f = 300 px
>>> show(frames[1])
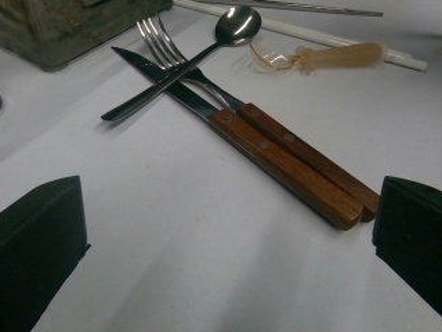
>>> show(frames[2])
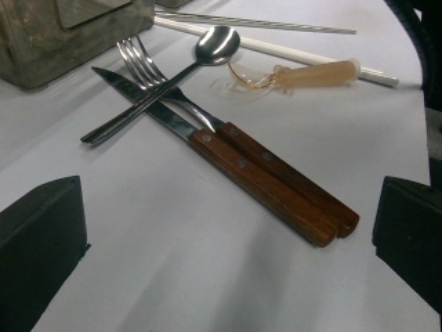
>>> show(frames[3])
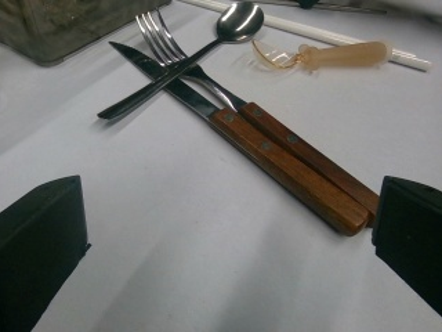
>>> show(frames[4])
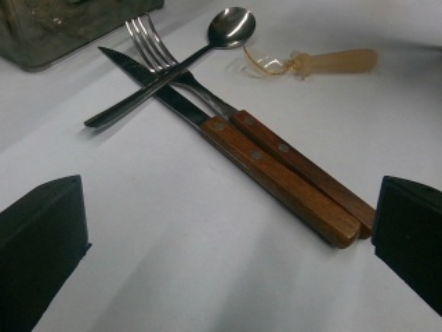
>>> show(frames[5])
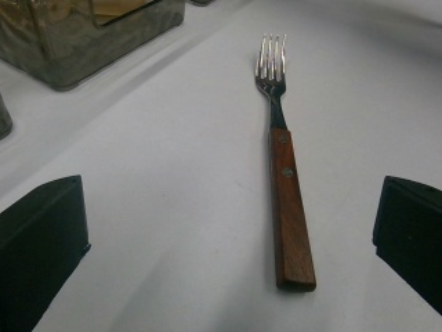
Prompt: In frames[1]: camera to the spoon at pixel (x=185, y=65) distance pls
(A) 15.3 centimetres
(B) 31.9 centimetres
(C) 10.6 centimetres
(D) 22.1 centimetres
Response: (D) 22.1 centimetres

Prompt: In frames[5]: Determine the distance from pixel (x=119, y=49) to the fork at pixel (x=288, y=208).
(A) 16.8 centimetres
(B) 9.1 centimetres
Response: (A) 16.8 centimetres

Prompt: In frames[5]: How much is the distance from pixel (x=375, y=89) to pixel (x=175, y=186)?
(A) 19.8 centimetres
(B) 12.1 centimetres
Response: (A) 19.8 centimetres

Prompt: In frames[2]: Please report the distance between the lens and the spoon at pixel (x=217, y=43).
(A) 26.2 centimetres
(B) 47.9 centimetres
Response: (A) 26.2 centimetres

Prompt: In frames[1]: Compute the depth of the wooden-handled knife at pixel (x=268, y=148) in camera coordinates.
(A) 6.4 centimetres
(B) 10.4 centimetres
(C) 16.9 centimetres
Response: (C) 16.9 centimetres

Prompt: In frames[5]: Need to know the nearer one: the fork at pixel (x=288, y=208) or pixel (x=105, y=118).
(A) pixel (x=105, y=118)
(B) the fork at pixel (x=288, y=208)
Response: (B) the fork at pixel (x=288, y=208)

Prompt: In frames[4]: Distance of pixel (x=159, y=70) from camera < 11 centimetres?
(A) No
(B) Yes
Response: (A) No

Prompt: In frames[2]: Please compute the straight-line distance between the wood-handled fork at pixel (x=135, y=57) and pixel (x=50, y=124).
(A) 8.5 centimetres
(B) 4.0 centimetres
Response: (A) 8.5 centimetres

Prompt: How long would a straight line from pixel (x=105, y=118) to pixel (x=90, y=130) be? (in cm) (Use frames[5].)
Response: 1.4 centimetres

